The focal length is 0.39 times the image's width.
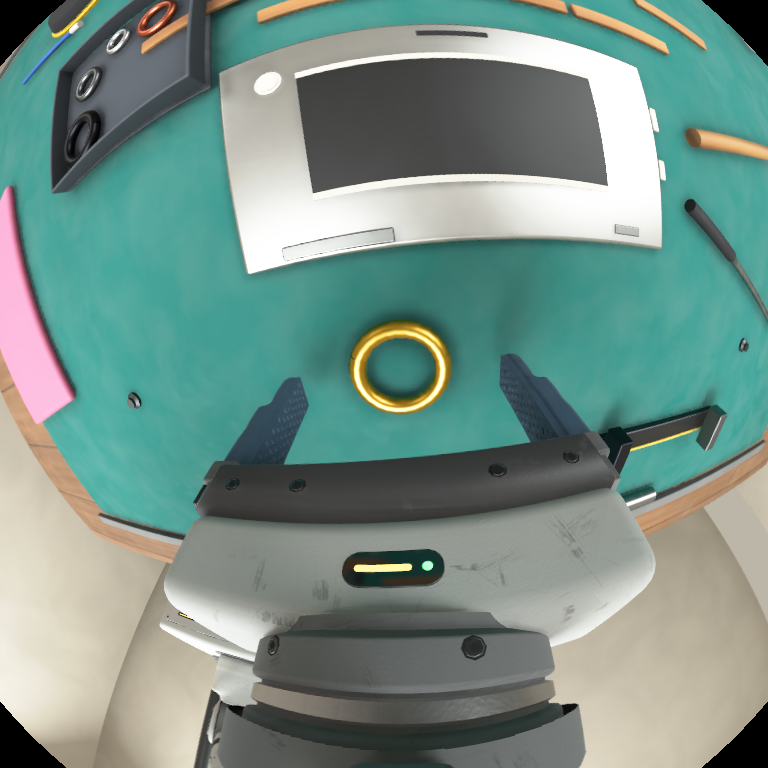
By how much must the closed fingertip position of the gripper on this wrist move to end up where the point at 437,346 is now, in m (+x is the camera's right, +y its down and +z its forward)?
(0.020, -0.019, 0.000)

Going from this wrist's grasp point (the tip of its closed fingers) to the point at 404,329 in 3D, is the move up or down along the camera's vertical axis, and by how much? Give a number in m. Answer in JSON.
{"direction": "up", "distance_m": 0.028}

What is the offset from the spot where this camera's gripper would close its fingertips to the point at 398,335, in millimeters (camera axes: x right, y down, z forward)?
(-1, -25, -2)

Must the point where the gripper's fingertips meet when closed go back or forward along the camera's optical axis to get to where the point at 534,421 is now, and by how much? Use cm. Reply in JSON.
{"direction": "back", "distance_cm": 5.2}

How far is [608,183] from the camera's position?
0.368ft

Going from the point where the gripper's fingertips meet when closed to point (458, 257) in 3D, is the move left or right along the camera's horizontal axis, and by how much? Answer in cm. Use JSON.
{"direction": "right", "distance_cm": 3.1}

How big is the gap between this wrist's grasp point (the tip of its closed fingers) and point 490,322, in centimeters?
6.3

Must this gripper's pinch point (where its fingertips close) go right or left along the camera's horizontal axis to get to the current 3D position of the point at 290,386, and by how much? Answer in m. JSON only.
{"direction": "left", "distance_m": 0.059}

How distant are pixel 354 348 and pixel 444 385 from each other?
0.057 m

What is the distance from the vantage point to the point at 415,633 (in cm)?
3.2

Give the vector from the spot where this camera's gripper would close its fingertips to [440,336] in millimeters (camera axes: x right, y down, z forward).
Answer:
(22, -25, 2)

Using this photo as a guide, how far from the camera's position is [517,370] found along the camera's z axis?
13.5 cm

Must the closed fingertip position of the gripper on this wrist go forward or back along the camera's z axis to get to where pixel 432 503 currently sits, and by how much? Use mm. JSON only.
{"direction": "back", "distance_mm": 101}

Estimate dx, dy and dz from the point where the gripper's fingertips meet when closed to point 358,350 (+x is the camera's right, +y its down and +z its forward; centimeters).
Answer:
(-2.4, -1.7, 0.3)

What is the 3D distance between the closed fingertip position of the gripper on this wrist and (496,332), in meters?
0.065

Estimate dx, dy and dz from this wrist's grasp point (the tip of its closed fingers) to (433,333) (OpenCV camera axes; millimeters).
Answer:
(18, -26, -1)

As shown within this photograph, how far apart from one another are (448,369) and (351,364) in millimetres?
56

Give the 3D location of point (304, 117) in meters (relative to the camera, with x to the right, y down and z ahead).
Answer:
(-0.041, -0.136, 0.107)

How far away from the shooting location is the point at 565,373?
0.179m

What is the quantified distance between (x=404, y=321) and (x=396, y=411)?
0.185 ft
